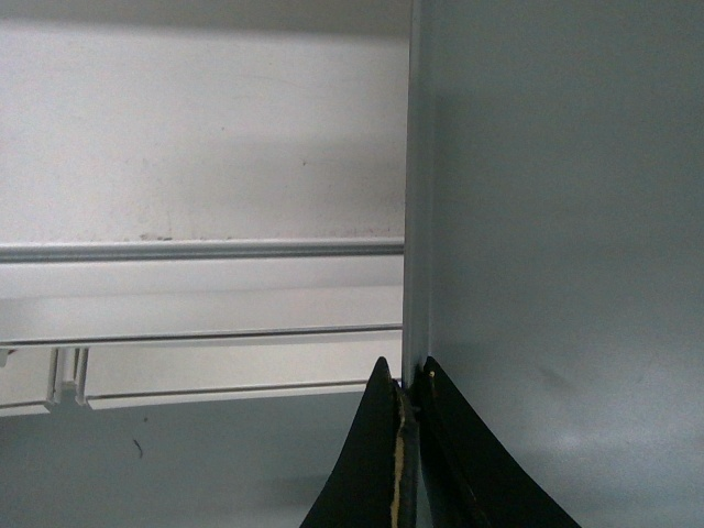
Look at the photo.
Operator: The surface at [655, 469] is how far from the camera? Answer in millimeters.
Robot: Approx. 110 mm.
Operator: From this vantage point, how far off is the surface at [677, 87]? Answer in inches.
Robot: Approx. 4.9 in.
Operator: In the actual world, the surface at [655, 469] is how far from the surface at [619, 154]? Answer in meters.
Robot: Approx. 0.082 m.
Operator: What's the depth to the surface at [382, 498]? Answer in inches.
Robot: Approx. 2.4 in.
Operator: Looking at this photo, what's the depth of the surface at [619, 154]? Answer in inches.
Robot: Approx. 4.7 in.
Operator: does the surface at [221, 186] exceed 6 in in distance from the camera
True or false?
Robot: True.
